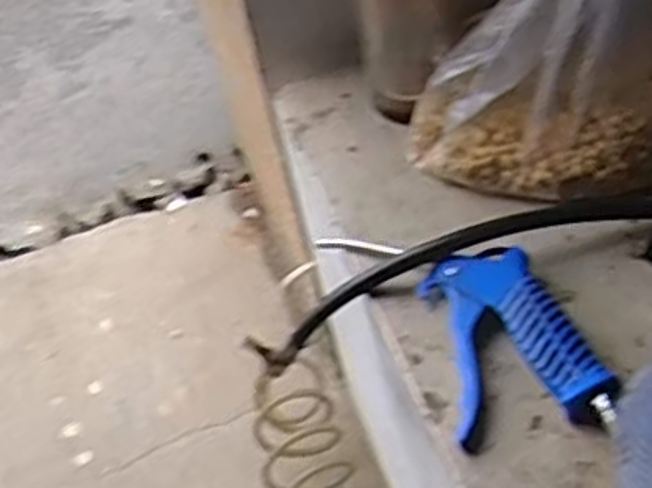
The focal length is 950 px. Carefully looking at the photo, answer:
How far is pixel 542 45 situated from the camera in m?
0.560

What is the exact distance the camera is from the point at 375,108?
0.670 metres

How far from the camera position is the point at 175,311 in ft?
3.741

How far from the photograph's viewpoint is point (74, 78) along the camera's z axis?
59.56 inches

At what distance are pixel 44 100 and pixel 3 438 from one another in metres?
0.608

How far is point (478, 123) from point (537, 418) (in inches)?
8.08

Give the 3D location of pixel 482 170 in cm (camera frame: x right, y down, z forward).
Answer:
(10.0, -4.7, 59.7)

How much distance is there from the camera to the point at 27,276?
1.208m

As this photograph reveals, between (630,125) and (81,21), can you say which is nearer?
(630,125)

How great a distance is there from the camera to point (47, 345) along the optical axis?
3.713 feet

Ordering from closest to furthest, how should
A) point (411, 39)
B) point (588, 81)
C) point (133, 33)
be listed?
point (588, 81), point (411, 39), point (133, 33)

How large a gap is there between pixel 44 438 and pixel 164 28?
0.747m

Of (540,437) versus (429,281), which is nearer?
(540,437)

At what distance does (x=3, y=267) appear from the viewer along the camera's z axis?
1227 millimetres

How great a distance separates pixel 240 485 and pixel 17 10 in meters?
1.034

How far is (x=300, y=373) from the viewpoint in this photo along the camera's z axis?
0.968m

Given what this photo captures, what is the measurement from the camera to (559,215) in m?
0.571

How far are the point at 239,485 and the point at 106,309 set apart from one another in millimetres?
300

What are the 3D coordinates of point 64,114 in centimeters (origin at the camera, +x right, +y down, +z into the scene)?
(-38.5, -19.5, 146.0)

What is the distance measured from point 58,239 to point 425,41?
2.494ft

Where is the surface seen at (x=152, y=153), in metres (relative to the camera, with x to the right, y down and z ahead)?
(-0.241, -0.129, 1.363)

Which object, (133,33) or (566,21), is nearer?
(566,21)

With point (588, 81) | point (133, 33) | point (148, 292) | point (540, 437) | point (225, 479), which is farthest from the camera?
point (133, 33)
